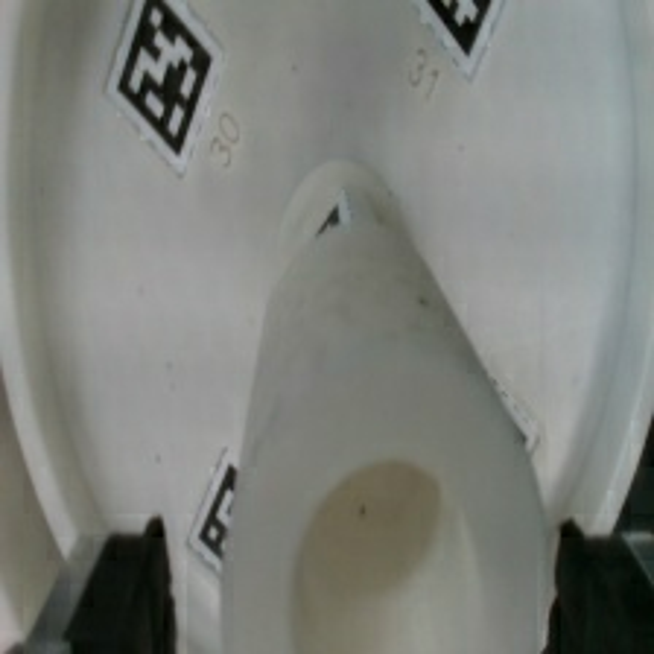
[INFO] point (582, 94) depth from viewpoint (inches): 5
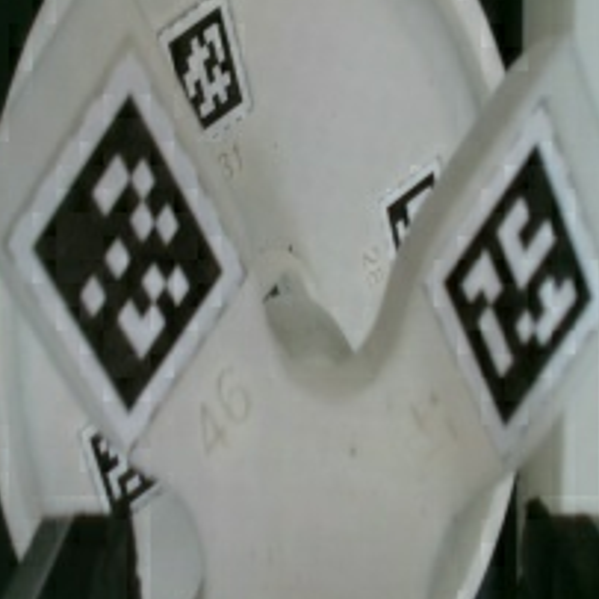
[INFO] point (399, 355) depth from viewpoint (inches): 3
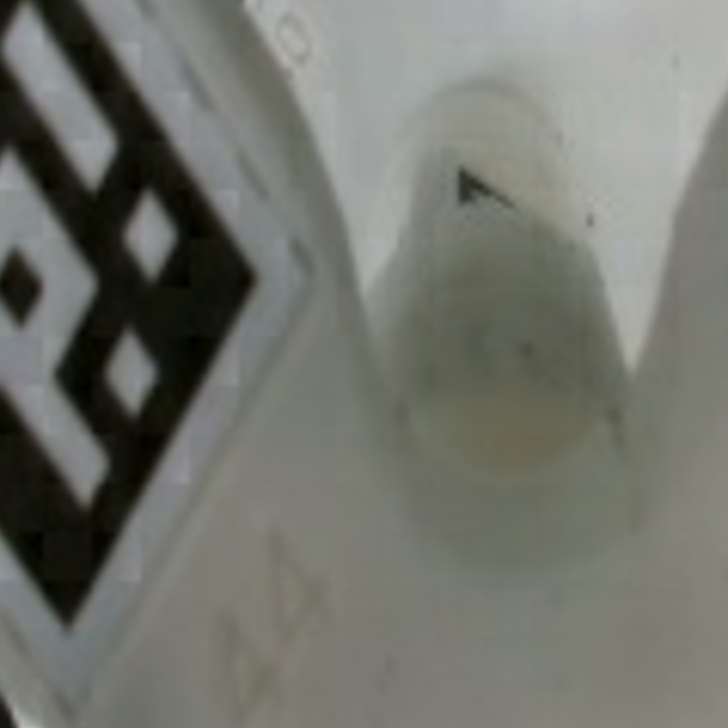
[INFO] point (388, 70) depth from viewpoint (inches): 7
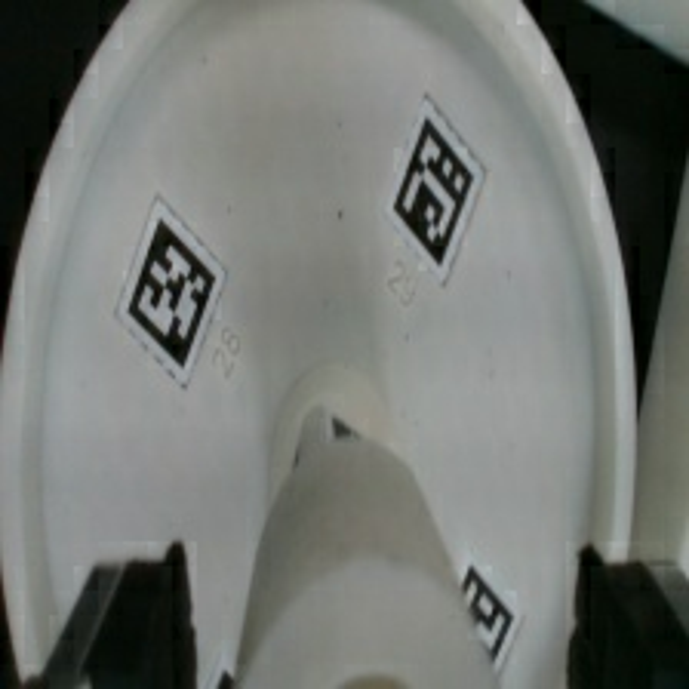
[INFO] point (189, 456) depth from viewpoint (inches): 6
